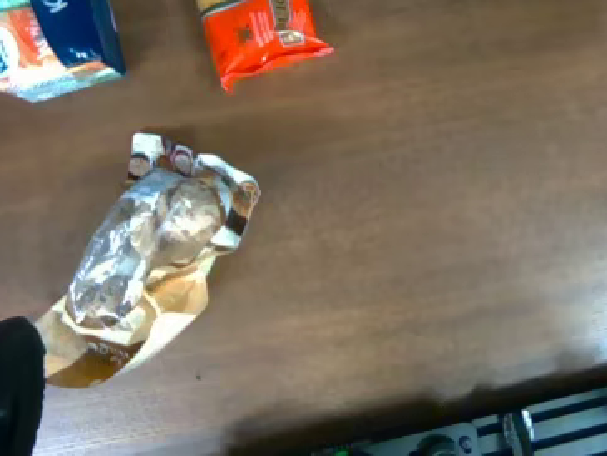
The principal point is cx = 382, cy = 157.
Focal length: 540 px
> What is the position of the wrapper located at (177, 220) expressed in the camera frame? Axes: x right, y up, z backward. Answer in m.
[-0.137, -0.042, -0.362]
> In m, what is the displacement from the camera's optical center to the packet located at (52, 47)? Use the axes x right, y up, z backward.
[-0.219, 0.074, -0.357]
